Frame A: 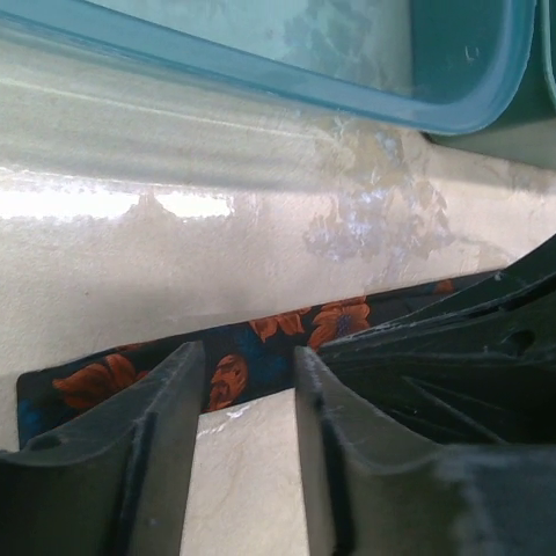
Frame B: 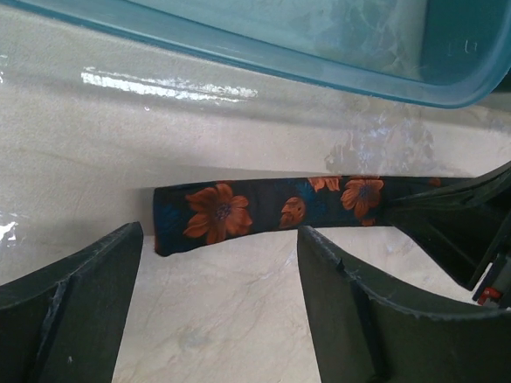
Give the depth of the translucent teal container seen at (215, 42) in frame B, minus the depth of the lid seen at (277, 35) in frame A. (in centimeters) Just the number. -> -10.6
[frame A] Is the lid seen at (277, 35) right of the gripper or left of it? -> right
